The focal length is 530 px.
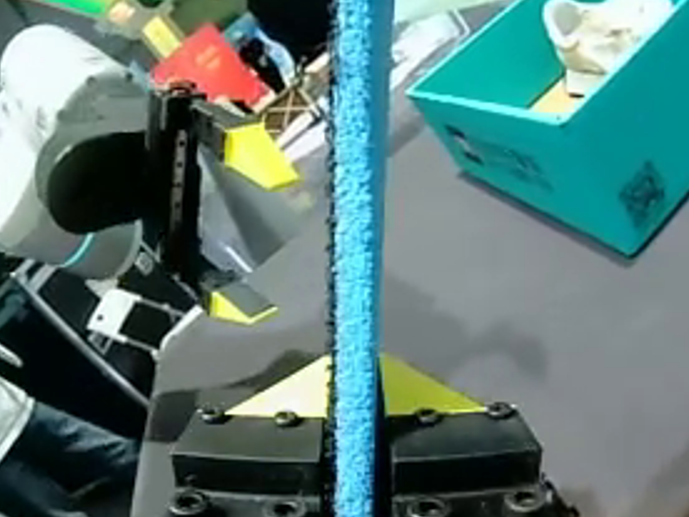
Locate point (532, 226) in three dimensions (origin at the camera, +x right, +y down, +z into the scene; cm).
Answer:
(19.2, -2.9, 51.7)

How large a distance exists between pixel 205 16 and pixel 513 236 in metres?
7.566

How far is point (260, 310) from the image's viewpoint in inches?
12.55

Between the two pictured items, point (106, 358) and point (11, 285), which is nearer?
point (11, 285)

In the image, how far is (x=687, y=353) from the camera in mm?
293

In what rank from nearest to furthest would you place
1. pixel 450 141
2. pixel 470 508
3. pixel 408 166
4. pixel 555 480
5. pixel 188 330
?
pixel 470 508, pixel 555 480, pixel 450 141, pixel 408 166, pixel 188 330

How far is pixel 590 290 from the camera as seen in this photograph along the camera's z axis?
1.310 ft

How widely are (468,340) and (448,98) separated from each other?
251 millimetres

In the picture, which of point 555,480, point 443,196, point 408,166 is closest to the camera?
point 555,480

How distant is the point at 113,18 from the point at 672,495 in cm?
825.1

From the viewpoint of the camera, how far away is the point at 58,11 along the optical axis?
20.708 ft

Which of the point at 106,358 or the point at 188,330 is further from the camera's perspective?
the point at 106,358

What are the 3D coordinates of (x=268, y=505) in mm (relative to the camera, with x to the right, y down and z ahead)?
(-11, 38, 74)

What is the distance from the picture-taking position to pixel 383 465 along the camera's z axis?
0.285 feet

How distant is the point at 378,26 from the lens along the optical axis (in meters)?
0.065

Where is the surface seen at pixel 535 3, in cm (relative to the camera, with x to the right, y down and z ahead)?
(27.4, -35.3, 65.2)

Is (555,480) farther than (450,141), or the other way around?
(450,141)

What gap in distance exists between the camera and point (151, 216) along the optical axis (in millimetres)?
349

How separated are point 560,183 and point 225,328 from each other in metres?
0.627

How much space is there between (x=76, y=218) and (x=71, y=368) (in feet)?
6.903

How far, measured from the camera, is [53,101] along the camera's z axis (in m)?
0.348

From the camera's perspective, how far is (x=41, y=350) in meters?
2.009

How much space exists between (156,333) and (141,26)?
635.4 cm
